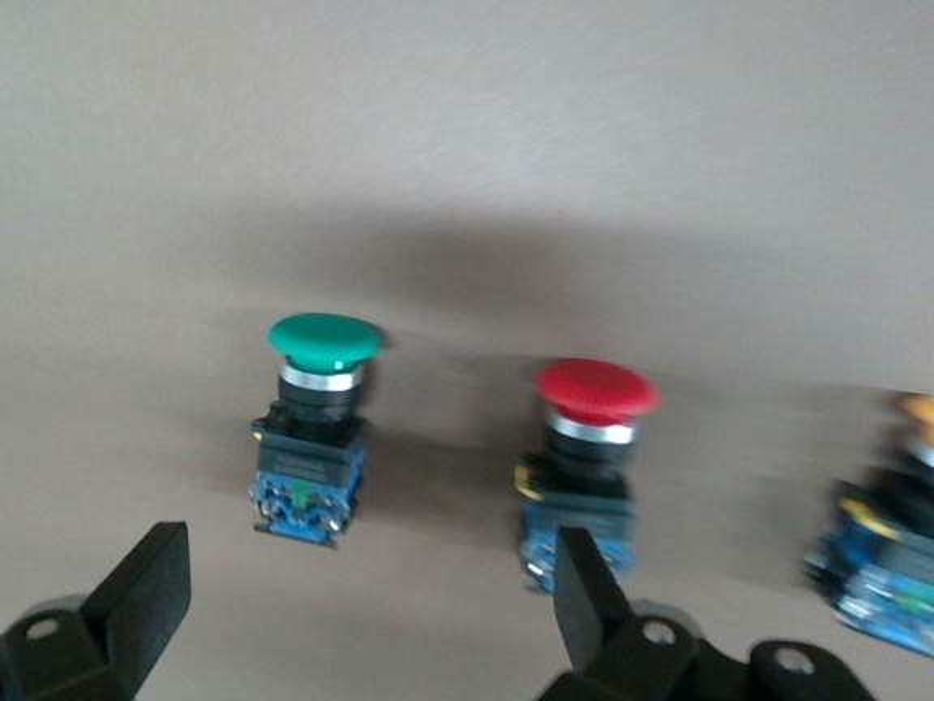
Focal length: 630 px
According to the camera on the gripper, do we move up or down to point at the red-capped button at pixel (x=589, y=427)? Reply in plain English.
From the wrist cam's viewpoint, getting the tool on the red-capped button at pixel (x=589, y=427) means going up.

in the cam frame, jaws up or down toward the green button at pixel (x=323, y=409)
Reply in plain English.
To aim directly at the green button at pixel (x=323, y=409), the end effector must shift, in its own camera frame, up.

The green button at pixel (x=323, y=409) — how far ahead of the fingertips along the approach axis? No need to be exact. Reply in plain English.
Along the tool axis, the green button at pixel (x=323, y=409) sits beyond the tool tip by 2 in.

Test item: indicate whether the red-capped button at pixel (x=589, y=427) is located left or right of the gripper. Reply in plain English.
Relative to the end effector, the red-capped button at pixel (x=589, y=427) falls on the right.

